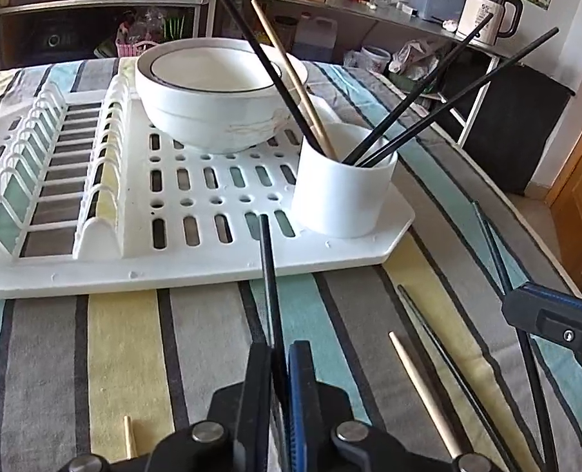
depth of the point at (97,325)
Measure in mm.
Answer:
approx. 207 mm
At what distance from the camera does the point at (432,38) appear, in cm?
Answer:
approx. 140.7 cm
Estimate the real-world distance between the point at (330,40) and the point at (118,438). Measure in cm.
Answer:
approx. 155.0 cm
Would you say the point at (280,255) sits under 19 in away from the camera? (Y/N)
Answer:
Y
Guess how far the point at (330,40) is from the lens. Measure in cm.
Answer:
approx. 142.4 cm
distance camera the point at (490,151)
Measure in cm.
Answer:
approx. 176.2 cm
